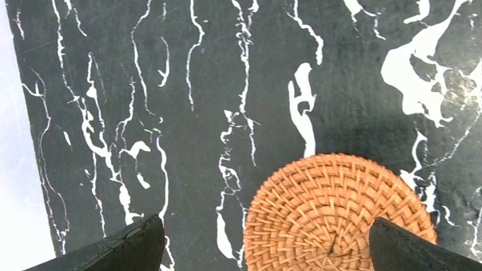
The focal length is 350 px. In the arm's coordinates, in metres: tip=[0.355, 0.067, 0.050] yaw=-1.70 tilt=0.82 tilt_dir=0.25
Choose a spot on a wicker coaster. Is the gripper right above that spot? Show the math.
Wicker coaster: at (320, 200)
Going straight down, the gripper lands at: (287, 211)
Gap right in the image ≈ 0.016 m
Gap up in the image ≈ 0.006 m
Image right, in the arm's axes = (cos(yaw), sin(yaw)) = (cos(-1.70), sin(-1.70)) = (-0.129, -0.992)
Image up, in the arm's axes = (-sin(yaw), cos(yaw)) = (0.992, -0.129)
Move = gap right × image right + gap up × image up = 0.016 × (-0.129, -0.992) + 0.006 × (0.992, -0.129) = (0.004, -0.017) m
New position = tip + move = (0.355, 0.067) + (0.004, -0.017) = (0.359, 0.050) m
Distance to move = √(0.004² + (-0.017)²) = 0.017 m
Lined up (within 0.02 m)? 0.017 < 0.02, so yes
